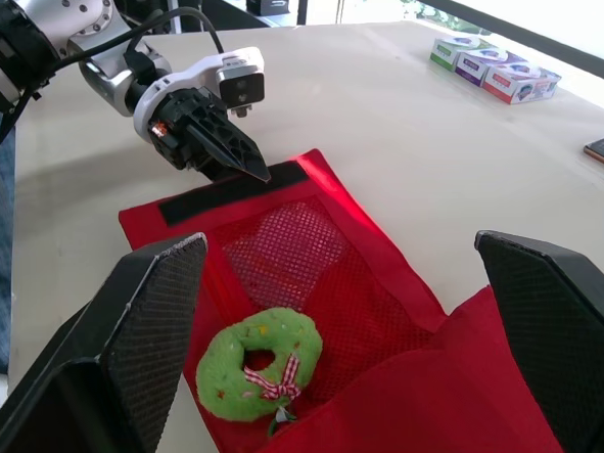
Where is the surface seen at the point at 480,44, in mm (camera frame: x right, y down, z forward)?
(295, -300, 649)

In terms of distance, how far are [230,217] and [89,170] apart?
0.162m

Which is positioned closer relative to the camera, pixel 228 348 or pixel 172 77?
pixel 228 348

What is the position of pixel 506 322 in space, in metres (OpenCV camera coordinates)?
(0.046, 0.022, 0.089)

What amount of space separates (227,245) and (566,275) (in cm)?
26.4

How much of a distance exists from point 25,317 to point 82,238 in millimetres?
74

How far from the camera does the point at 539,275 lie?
0.248ft

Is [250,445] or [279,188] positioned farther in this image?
[279,188]

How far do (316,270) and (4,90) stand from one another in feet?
0.940

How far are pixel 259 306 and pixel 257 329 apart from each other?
0.033 metres

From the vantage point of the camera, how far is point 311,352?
23.9 centimetres

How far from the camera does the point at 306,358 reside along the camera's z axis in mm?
236

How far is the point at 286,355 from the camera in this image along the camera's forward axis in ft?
0.778

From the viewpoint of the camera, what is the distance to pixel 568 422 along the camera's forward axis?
0.068m

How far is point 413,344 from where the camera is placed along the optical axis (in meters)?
0.259

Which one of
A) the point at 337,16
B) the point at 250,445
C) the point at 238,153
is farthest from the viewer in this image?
the point at 337,16

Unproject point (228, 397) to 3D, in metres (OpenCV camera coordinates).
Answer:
(-0.041, 0.095, 0.221)

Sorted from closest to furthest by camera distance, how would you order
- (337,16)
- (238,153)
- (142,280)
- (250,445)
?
(142,280)
(250,445)
(238,153)
(337,16)

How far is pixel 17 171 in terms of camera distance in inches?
14.65

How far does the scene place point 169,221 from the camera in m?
0.318

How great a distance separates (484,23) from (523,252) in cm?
93.5

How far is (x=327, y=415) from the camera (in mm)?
209
